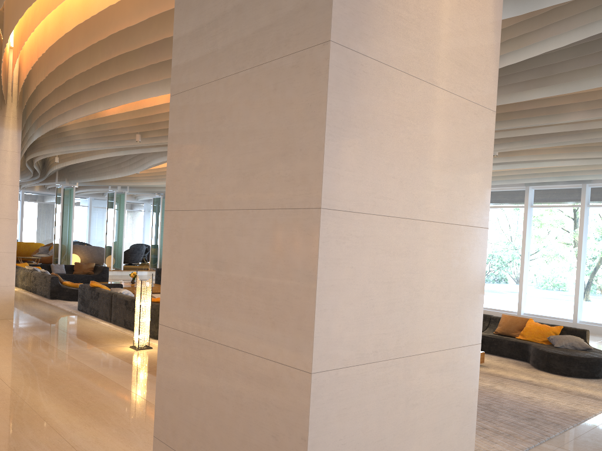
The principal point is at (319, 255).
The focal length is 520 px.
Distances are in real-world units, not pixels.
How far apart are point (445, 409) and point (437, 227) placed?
36.2 inches

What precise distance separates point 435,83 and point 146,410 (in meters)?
4.25

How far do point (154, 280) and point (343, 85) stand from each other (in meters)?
18.9

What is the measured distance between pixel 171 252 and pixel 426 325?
138cm

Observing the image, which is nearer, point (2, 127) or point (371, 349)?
point (371, 349)

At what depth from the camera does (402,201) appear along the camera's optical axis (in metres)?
2.29

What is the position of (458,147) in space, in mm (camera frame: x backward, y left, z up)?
(-2564, -685, 534)

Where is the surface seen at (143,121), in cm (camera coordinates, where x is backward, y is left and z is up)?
(-957, 323, 246)

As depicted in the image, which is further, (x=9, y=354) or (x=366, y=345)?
(x=9, y=354)

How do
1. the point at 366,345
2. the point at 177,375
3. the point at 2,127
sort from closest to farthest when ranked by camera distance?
1. the point at 366,345
2. the point at 177,375
3. the point at 2,127

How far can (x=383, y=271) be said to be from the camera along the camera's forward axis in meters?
2.22

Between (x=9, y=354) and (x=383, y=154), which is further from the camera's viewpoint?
(x=9, y=354)

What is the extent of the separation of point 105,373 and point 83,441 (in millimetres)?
2222

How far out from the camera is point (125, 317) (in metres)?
9.35

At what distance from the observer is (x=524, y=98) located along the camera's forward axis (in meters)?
5.95

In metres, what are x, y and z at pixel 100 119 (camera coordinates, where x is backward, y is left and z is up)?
(-10.20, 4.28, 2.67)

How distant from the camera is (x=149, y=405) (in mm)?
5303

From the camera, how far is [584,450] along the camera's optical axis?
4.74 m

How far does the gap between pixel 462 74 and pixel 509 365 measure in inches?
257

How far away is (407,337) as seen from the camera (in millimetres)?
2364

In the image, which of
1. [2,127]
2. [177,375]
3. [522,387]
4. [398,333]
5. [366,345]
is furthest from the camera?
[2,127]

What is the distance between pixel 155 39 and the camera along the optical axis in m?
5.43

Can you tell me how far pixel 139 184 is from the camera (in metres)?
18.9
